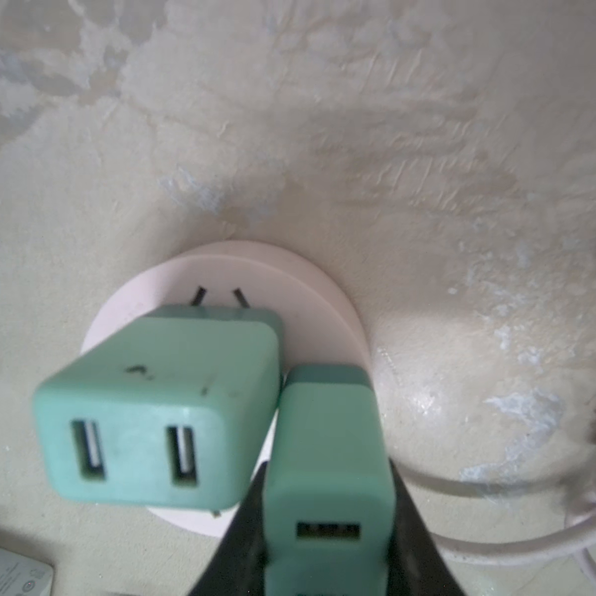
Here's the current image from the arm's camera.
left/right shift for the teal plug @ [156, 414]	left 0.039 metres
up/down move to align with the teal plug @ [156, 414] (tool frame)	up 0.031 metres
